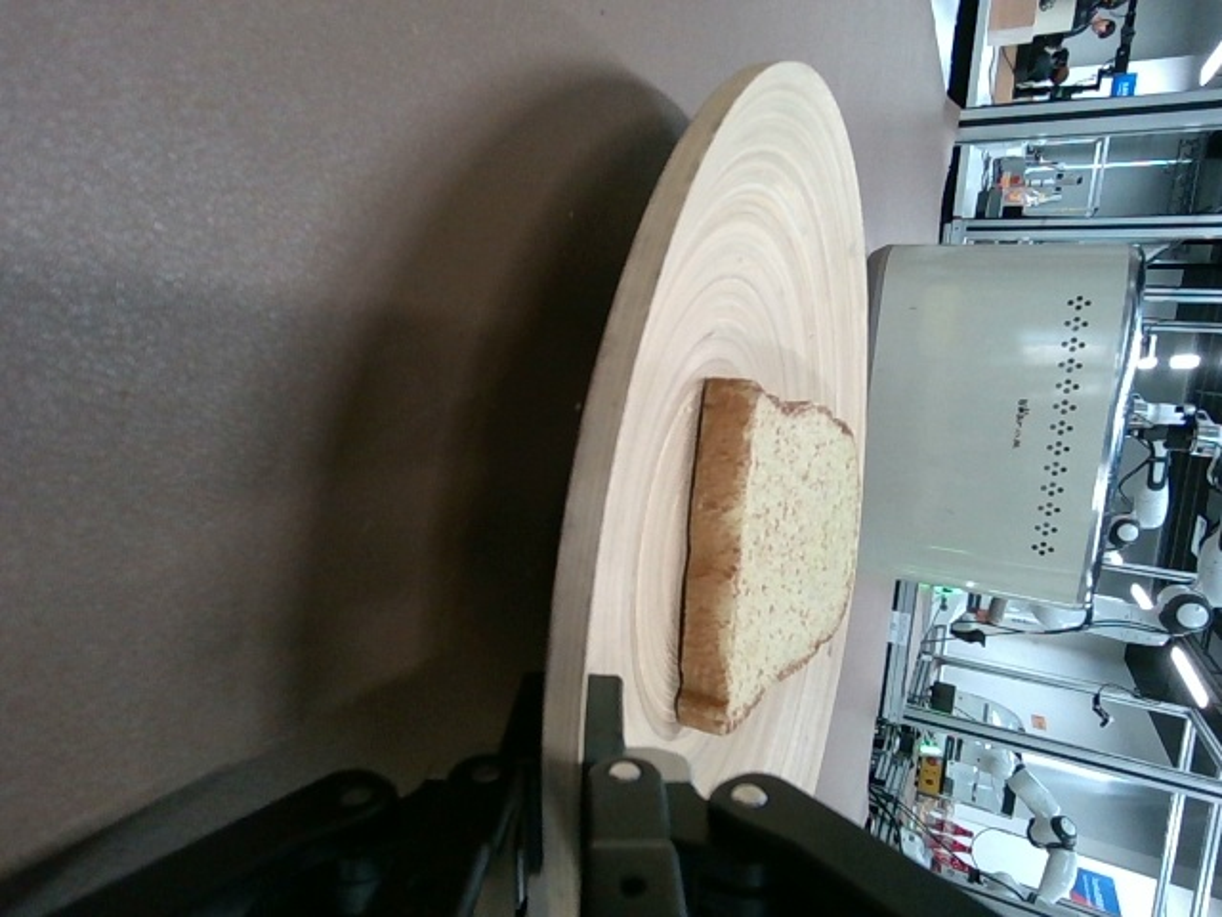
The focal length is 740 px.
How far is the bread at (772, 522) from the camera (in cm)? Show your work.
Physical size ≈ 9.8 cm
Edge pixels: (758, 703), (782, 400)
Size in the image = √((782 − 758)² + (703 − 400)²) = 304 px
Distance from the camera = focal length × physical size / size in the image = 740 × 9.8 / 304 = 23.9 cm
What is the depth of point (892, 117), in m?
0.612
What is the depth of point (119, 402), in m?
0.093
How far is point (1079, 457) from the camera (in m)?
0.460
